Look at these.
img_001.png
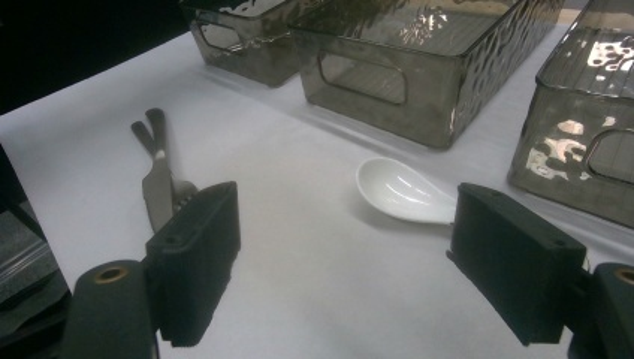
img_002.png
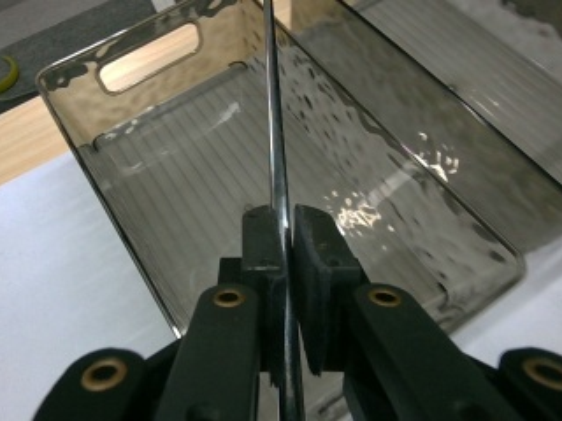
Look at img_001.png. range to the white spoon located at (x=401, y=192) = 0.221 metres.
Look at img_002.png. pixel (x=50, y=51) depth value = 1.207 metres.
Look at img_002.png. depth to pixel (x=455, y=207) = 0.203 metres.
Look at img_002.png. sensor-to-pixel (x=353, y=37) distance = 0.273 metres.
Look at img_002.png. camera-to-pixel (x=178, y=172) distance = 0.288 metres.
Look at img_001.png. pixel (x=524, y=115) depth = 0.262 metres.
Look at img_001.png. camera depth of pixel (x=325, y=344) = 0.167 metres.
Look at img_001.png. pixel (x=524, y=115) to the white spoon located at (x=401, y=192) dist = 0.133 metres.
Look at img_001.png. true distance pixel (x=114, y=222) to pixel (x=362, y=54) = 0.230 metres.
